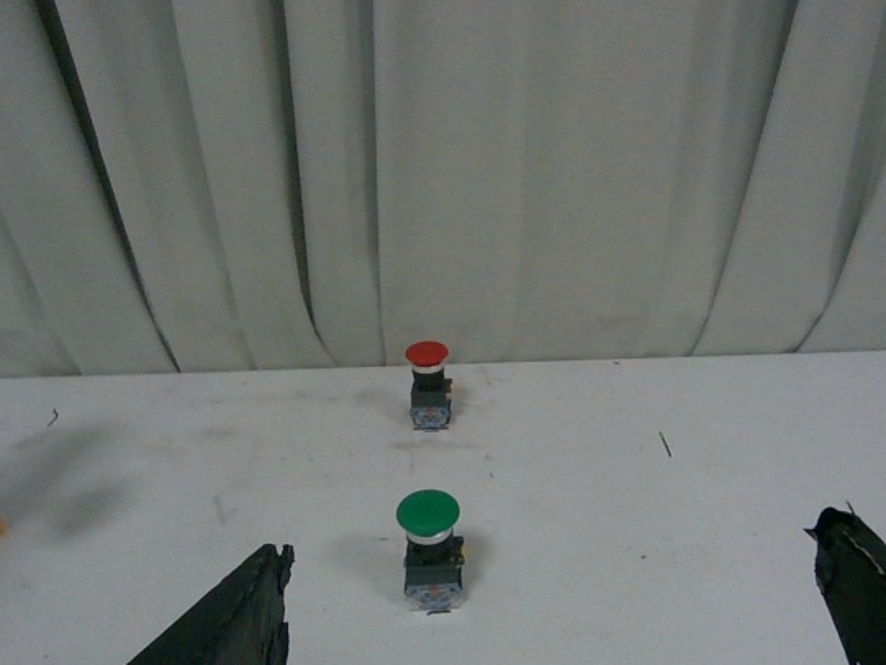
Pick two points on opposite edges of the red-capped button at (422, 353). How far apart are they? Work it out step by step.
Actual size ~ 3.6 cm
Opposite edges: (406, 353), (447, 353)
Size in pixels = 447 - 406 = 41 px
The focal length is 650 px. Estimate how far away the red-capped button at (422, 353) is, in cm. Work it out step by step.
Depth = focal length * actual size / size in pixels = 650 * 3.6 / 41 = 57.1 cm
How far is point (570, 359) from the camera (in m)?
0.708
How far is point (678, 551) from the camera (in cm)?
46.6
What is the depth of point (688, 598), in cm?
42.9
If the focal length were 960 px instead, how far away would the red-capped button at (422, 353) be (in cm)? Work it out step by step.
Depth = focal length * actual size / size in pixels = 960 * 3.6 / 41 = 84.3 cm
